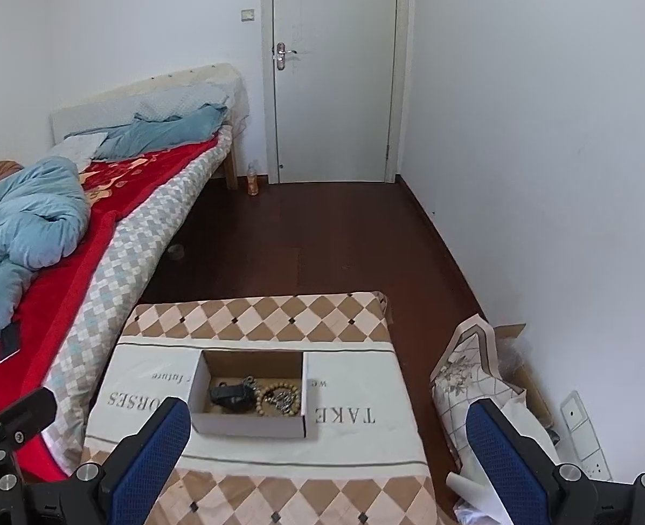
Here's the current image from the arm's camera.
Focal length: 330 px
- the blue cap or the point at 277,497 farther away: blue cap not visible
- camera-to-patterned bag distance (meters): 0.81
